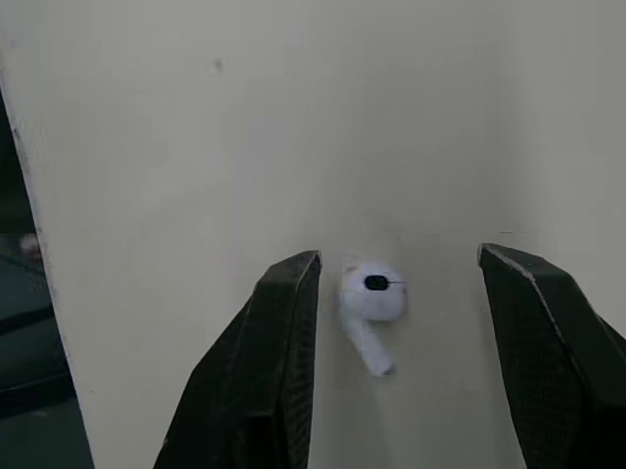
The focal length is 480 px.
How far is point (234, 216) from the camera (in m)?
0.12
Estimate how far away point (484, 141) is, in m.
0.12
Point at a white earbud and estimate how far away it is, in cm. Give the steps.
Location: (371, 286)
Edge pixels: (366, 364), (375, 262)
Span in pixels = √((375 - 366)² + (364 - 262)²) = 102 px
True span ≈ 2.5 cm
Depth = focal length × true span / span in pixels = 480 × 2.5 / 102 = 11.8 cm
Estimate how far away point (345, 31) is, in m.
0.12
